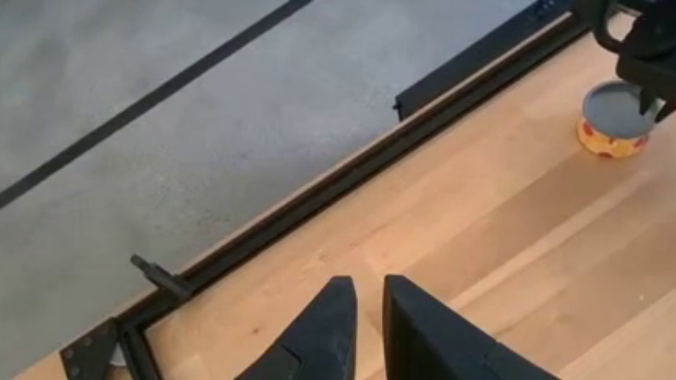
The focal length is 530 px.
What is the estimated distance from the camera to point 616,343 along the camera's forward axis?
424 mm

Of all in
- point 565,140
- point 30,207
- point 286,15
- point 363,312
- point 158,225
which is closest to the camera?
point 363,312

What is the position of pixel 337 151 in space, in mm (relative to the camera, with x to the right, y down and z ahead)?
(-5, -117, 1632)

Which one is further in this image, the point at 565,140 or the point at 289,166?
the point at 289,166

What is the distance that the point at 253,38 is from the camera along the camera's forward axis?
1.976 metres

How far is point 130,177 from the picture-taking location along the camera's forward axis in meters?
1.753

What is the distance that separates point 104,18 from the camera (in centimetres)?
223.3

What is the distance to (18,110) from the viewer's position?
2052 mm

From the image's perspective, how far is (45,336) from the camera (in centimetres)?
151.2

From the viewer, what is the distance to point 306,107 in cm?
175.1

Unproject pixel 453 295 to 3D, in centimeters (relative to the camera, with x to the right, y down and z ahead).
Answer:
(10.1, 9.3, 46.9)

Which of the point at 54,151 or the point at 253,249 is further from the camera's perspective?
the point at 54,151

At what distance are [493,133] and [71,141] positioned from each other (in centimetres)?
177.6

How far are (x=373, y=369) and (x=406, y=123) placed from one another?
24.7 centimetres

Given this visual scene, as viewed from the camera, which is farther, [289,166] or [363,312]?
[289,166]

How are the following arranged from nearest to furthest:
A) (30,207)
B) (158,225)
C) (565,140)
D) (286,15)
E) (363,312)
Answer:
(363,312), (565,140), (158,225), (30,207), (286,15)

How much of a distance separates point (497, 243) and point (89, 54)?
2103mm

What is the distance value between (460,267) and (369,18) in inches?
61.67

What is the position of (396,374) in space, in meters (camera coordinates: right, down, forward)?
(0.010, 0.032, 0.091)

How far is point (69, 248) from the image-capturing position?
165.8 cm

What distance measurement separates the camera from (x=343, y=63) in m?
1.815

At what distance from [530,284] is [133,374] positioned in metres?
0.365

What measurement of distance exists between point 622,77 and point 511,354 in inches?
14.59
